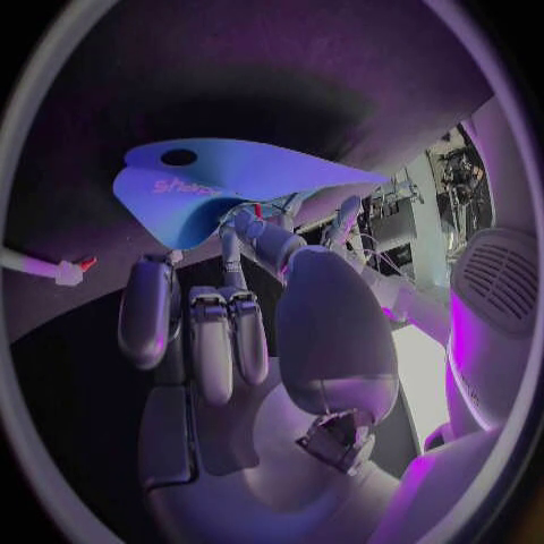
The distance from the camera to pixel (155, 243) is 15 cm.
The depth of pixel (205, 248) is 32 cm.
Measured in 3D, the distance from pixel (205, 248) to pixel (155, 243) is 18 cm.
